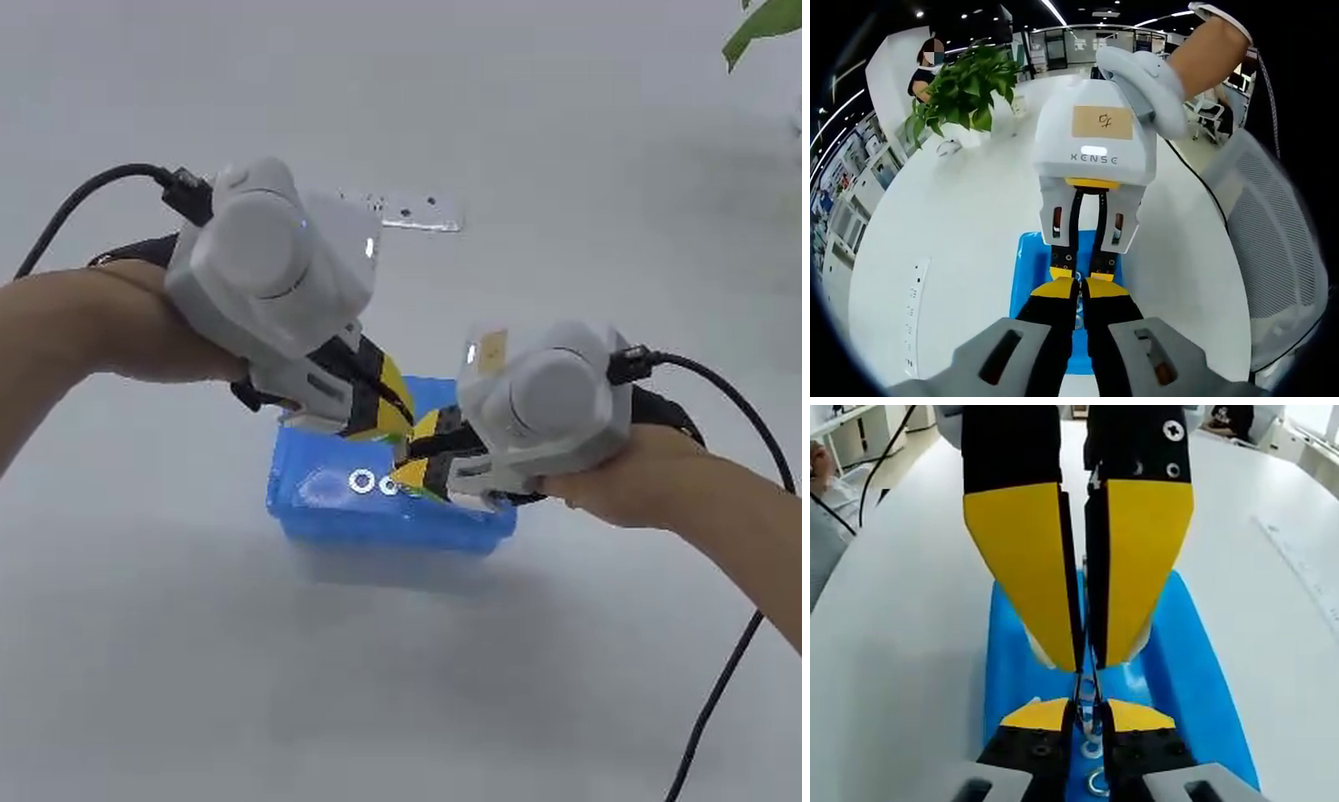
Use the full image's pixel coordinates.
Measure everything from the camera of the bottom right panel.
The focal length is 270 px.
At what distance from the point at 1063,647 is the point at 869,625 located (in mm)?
218

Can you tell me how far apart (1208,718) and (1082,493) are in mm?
304

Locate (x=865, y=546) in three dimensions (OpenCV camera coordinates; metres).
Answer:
(-0.256, -0.061, 0.255)

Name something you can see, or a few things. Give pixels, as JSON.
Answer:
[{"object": "tweezers", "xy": [1085, 651]}]

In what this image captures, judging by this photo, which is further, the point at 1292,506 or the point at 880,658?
the point at 1292,506

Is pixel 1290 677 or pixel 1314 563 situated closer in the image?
pixel 1290 677

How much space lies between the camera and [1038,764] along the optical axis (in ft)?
0.22

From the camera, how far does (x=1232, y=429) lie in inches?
58.57

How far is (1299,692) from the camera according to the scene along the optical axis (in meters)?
0.17

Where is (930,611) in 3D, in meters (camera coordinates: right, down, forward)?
(-0.121, 0.009, 0.208)

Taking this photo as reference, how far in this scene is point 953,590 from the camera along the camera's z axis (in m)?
0.22

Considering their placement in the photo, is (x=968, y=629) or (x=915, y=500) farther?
(x=915, y=500)

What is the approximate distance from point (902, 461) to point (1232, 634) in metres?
3.17

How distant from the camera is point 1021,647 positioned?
0.598ft

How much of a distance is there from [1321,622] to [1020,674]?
0.32 m

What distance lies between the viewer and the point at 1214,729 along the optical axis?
0.12m

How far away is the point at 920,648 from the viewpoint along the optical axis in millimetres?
185

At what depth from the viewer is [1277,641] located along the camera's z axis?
0.664 feet
